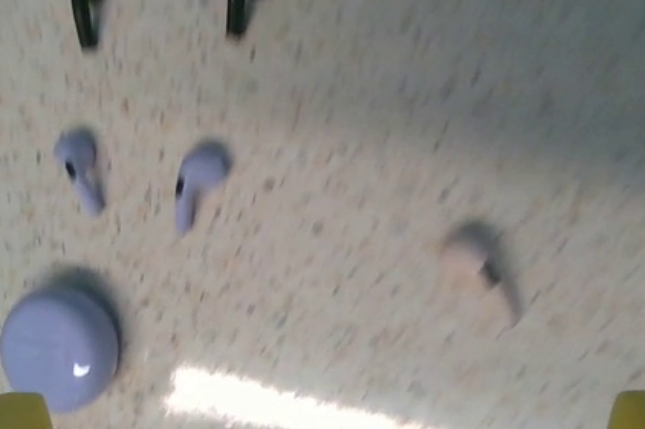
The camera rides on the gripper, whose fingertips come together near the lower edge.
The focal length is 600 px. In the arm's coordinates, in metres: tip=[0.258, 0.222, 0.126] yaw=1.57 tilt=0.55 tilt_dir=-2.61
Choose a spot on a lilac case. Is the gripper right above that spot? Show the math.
Lilac case: at (61, 348)
Spot straight below the gripper: (425, 303)
Gap right in the picture ~ -0.135 m
Gap up in the picture ~ -0.020 m
Picture right, in the arm's axes = (cos(yaw), sin(yaw)) = (cos(1.57), sin(1.57)) = (0.001, 1.000)
Picture up, in the arm's axes = (-sin(yaw), cos(yaw)) = (-1.000, 0.001)
Move = gap right * picture right + gap up * picture up = -0.135 * (0.001, 1.000) + (-0.020) * (-1.000, 0.001) = (0.020, -0.135) m
Goal = tip + move = (0.258, 0.222) + (0.020, -0.135) = (0.278, 0.087) m
Length of the move = sqrt(0.020**2 + (-0.135)**2) = 0.136 m
Lined up (within 0.02 m)? 0.136 >= 0.02, so no
